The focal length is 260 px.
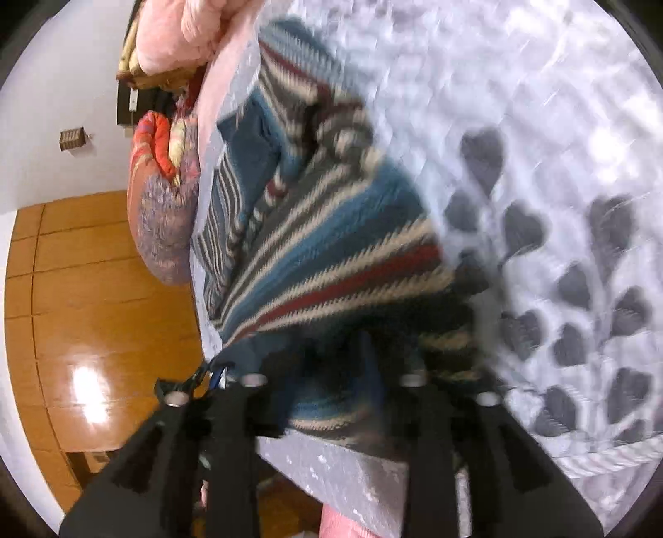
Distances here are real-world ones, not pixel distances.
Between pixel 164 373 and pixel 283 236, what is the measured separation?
6.695ft

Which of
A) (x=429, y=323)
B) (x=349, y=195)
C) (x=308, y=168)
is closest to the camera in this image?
(x=429, y=323)

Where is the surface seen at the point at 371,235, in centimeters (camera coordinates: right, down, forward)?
(2.2, -2.1, 14.3)

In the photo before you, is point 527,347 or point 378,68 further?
point 378,68

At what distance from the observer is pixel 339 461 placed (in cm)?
23.1

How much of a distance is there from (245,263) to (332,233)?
188 millimetres

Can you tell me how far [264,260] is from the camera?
0.269m

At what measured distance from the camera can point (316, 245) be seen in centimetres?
18.7

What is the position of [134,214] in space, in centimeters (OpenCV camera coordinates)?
(-66.9, -19.5, 65.5)

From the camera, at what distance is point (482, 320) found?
106 millimetres

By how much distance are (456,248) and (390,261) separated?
0.119 ft

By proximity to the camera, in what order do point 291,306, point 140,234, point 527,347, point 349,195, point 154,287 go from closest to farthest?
1. point 527,347
2. point 349,195
3. point 291,306
4. point 140,234
5. point 154,287

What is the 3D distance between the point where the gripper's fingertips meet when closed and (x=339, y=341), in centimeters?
5.0

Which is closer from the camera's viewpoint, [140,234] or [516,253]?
[516,253]

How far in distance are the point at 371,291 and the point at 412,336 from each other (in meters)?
0.037

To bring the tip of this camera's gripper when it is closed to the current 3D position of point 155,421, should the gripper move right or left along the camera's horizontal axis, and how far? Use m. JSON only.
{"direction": "left", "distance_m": 0.058}

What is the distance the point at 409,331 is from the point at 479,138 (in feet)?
0.352

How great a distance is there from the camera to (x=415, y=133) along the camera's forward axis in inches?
4.80

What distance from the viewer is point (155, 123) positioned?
2.147ft

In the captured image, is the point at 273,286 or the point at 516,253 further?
the point at 273,286

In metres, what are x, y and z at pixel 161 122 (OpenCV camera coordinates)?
(-0.645, -0.568, 0.674)

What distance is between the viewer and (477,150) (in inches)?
3.79

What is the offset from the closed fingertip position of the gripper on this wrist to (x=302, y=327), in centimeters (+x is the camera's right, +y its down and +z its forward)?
(-2.7, 1.2, 8.7)

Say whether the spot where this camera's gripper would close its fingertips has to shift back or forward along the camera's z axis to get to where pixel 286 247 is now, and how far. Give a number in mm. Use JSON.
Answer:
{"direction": "forward", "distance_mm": 96}

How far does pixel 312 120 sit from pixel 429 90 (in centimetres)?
7.4

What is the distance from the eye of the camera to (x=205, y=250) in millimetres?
483

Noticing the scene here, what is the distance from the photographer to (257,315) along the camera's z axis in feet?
1.043
